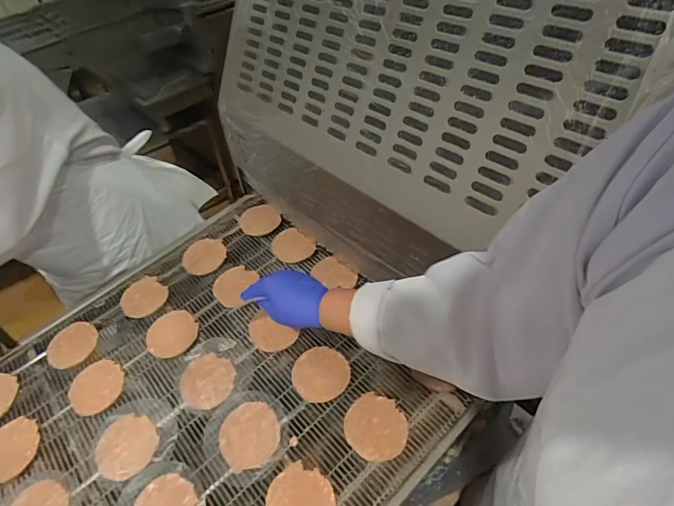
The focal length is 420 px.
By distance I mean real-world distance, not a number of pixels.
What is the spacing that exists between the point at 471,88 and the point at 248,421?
52.5 cm

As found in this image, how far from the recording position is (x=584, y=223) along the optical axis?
9.54 inches

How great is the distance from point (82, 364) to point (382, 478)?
1.715 ft

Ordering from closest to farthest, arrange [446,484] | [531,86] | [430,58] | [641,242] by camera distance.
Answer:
1. [641,242]
2. [531,86]
3. [430,58]
4. [446,484]

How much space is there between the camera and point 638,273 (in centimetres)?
20.8

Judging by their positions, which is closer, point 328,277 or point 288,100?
point 288,100

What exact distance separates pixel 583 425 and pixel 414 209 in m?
0.345

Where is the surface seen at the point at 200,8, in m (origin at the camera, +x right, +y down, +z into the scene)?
(-0.640, -1.144, 1.970)

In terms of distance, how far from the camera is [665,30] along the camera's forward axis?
0.348 meters

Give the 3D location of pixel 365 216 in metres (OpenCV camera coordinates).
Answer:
(0.042, -0.053, 0.611)

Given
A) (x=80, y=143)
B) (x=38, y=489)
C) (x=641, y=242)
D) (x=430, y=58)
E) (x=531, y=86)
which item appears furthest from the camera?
(x=80, y=143)

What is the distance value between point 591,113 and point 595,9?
0.090 meters

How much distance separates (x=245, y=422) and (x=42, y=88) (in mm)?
683

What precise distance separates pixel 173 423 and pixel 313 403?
209 mm

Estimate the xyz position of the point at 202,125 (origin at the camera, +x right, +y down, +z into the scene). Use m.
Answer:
(-0.726, -0.686, 2.267)

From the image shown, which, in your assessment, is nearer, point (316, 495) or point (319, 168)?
point (316, 495)

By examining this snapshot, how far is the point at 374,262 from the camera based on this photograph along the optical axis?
657 millimetres

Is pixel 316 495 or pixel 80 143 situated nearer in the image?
pixel 316 495

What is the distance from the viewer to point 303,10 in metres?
0.614

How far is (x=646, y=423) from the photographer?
18.5 cm

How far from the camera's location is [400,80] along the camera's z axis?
0.526 m

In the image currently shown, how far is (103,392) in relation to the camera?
65.9 cm

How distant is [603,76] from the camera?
0.382m
